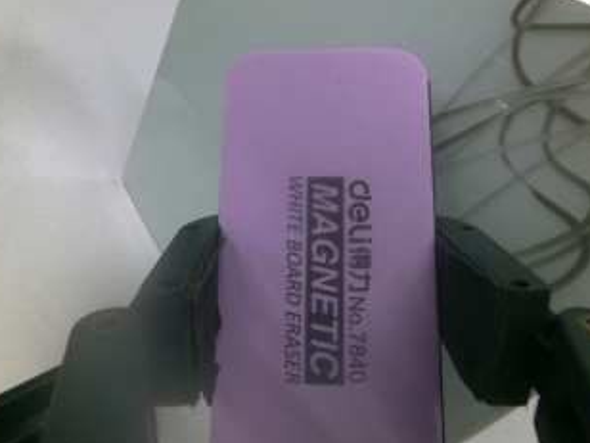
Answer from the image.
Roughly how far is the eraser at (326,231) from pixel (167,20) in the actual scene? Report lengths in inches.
15.4 inches

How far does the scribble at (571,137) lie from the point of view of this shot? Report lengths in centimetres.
9.9 centimetres

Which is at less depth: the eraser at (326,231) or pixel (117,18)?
The eraser at (326,231)

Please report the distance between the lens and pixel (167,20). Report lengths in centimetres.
39.8 centimetres

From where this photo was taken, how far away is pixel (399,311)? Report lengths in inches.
3.2 inches

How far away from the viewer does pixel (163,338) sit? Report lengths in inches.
2.7 inches

